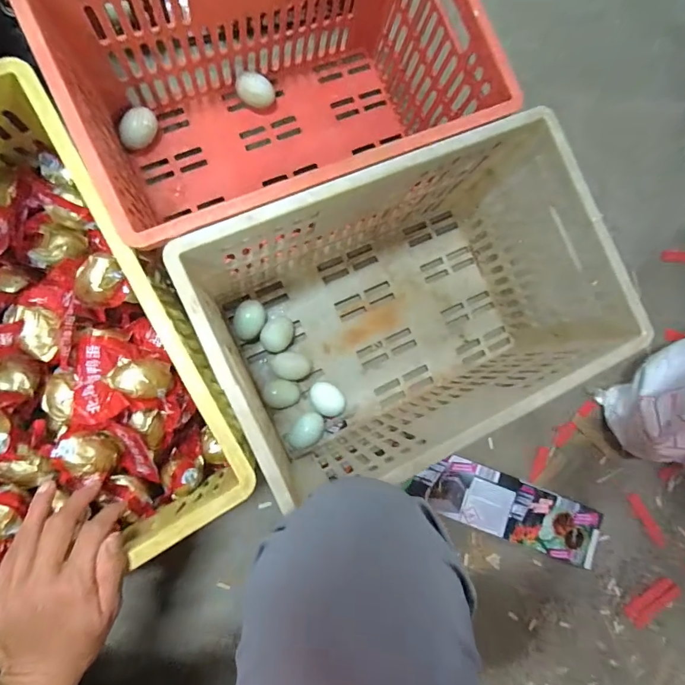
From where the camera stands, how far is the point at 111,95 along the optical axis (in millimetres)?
532

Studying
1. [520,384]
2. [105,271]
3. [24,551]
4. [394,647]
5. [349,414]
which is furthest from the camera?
[349,414]

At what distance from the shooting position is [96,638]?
1.061 feet

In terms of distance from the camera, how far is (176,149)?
23.83 inches

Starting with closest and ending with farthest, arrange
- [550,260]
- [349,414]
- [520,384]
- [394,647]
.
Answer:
[394,647], [520,384], [550,260], [349,414]

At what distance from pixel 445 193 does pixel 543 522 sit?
0.569m

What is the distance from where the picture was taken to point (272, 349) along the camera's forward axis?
58.7 centimetres

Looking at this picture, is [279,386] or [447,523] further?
[447,523]

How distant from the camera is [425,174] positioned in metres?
0.474

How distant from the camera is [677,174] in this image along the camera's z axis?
0.805 metres

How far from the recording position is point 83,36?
1.482 ft

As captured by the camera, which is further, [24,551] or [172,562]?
[172,562]

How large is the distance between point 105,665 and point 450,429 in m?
0.580

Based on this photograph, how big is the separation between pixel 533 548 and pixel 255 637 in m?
0.545

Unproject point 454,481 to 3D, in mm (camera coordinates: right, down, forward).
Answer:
(184, 229, 650)

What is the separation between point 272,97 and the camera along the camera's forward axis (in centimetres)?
61.9

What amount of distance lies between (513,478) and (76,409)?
632mm

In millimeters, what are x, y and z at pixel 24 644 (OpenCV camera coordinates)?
(-244, 232, 304)

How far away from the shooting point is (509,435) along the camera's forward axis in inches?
26.21

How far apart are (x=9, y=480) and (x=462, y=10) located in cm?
70.3

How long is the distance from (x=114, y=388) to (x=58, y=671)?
227 mm

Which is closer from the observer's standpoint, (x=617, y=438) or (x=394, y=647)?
(x=394, y=647)

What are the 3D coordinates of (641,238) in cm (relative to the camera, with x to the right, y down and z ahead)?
(58.2, -20.2, 77.0)
